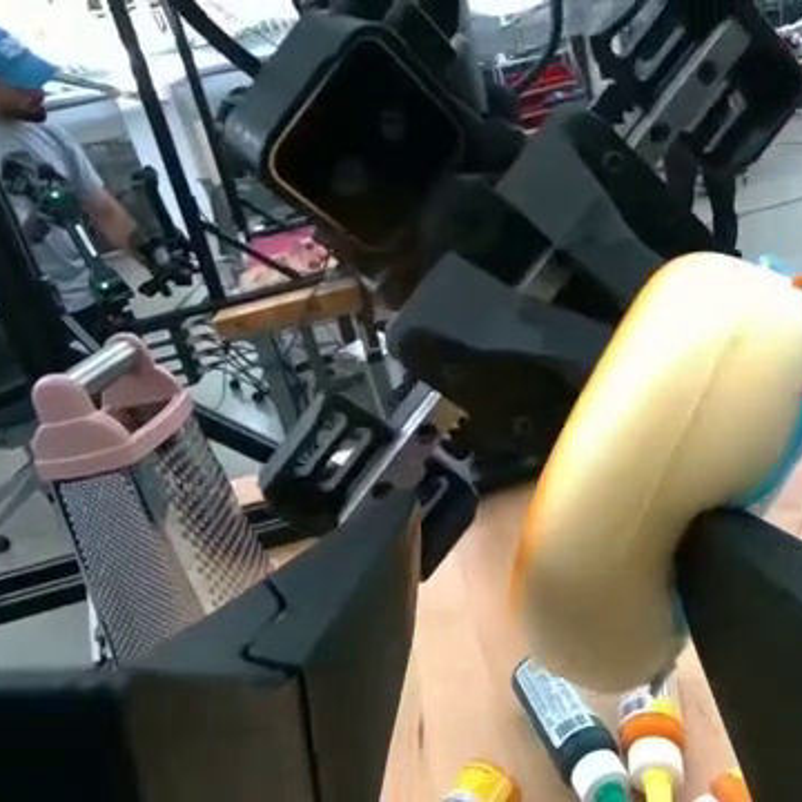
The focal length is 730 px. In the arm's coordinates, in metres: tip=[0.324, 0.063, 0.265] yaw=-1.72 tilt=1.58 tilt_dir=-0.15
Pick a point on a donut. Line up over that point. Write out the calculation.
Donut: pixel (673, 455)
Where the gripper would land: (559, 518)
Gap right in the picture: about 0.017 m
Gap up in the picture: about -0.008 m, after correcting for the viewing angle (in raw pixels, the point is above the landing spot)
Picture right, in the arm's axes = (cos(yaw), sin(yaw)) = (cos(-1.72), sin(-1.72)) = (-0.149, -0.989)
Picture up, in the arm's axes = (-sin(yaw), cos(yaw)) = (0.989, -0.149)
Move = gap right * picture right + gap up * picture up = 0.017 * (-0.149, -0.989) + (-0.008) * (0.989, -0.149) = (-0.010, -0.016) m
New position = tip + move = (0.324, 0.063) + (-0.010, -0.016) = (0.314, 0.047) m
Length of the move = sqrt((-0.010)^2 + (-0.016)^2) = 0.019 m
Lined up already (within 0.02 m)? 0.019 < 0.02, so yes
